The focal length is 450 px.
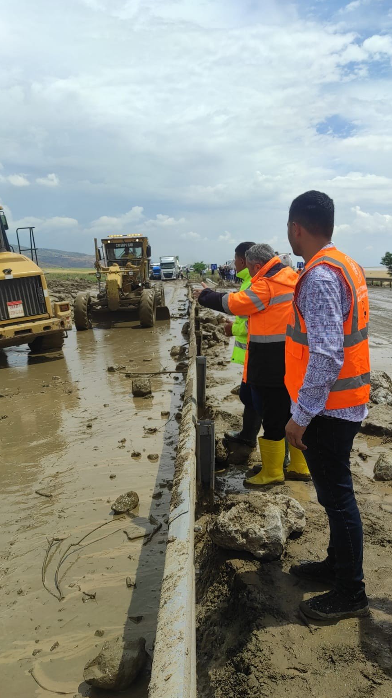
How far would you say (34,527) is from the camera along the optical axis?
3.31m

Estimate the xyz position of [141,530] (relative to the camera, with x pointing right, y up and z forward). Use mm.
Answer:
(-394, -1315, 3217)

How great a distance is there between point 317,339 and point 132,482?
2542 millimetres

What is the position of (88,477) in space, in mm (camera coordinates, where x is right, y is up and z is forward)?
(-978, -1171, 4038)

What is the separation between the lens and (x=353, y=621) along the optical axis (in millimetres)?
2101

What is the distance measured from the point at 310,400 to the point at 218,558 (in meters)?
1.30

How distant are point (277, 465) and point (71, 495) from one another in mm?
1753

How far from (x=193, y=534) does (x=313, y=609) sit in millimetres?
687

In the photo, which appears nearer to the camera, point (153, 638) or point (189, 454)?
point (153, 638)

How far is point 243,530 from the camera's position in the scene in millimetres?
2581

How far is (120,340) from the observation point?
1113 centimetres

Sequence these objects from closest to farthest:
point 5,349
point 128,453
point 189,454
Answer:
point 189,454 → point 128,453 → point 5,349

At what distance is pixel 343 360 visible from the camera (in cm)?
201

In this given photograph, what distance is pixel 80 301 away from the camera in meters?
12.5

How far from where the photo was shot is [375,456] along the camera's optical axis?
4.32 metres

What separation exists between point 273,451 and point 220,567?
1.20m

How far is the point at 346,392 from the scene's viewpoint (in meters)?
2.06

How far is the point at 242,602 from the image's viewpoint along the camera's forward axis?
2288 mm

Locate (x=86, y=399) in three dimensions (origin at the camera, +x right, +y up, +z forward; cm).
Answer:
(-158, -73, 640)

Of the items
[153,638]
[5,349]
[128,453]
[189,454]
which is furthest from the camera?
[5,349]

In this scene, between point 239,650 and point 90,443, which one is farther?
point 90,443

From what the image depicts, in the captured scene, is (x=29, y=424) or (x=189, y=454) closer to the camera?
(x=189, y=454)

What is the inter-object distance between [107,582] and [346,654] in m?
1.46
